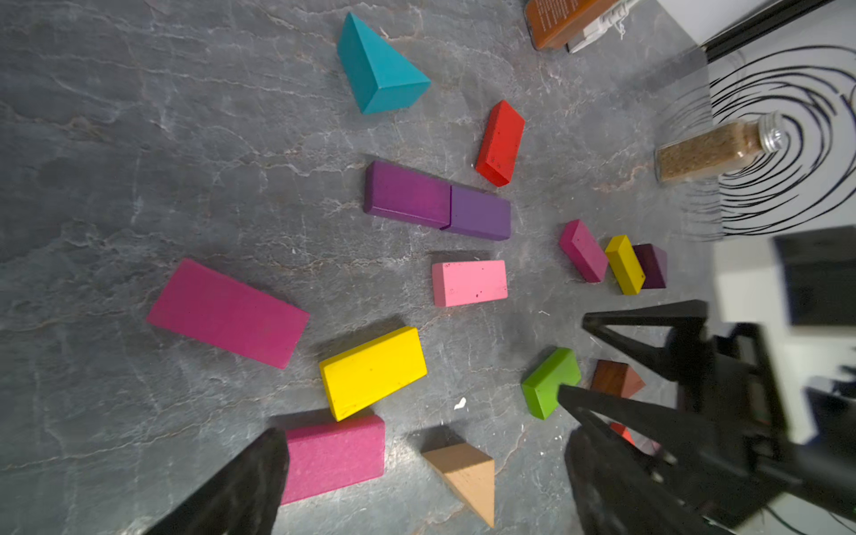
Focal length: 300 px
grip width for the yellow block @ (372, 370): 3 centimeters
length (the yellow block @ (372, 370)): 6 centimeters
farther from lens, the yellow block @ (372, 370) or the magenta brick @ (578, 242): the magenta brick
